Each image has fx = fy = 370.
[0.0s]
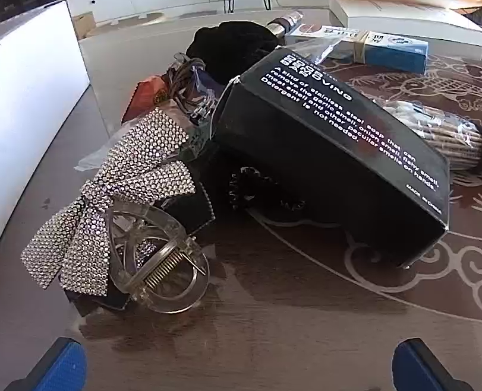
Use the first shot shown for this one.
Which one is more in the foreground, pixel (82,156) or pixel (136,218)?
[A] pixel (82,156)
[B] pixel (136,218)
B
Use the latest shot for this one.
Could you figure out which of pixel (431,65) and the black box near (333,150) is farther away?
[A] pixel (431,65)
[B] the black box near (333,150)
A
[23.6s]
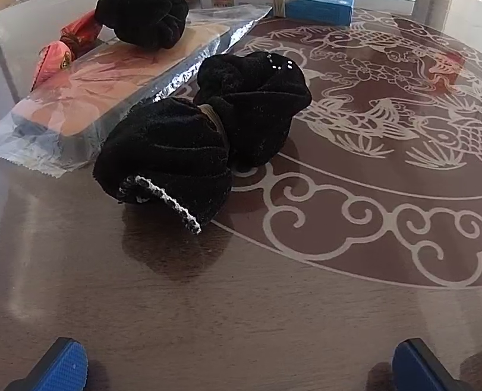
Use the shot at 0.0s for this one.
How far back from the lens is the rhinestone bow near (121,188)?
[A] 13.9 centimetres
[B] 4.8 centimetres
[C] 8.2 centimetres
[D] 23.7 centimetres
A
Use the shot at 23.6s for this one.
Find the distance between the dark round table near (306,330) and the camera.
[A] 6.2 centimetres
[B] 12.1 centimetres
B
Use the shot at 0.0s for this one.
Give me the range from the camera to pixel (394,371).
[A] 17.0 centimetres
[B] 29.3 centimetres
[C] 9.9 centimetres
C
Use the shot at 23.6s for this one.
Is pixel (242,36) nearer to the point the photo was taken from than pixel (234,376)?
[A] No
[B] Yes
A
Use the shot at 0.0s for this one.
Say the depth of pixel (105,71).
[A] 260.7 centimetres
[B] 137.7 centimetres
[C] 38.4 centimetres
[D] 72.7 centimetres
C
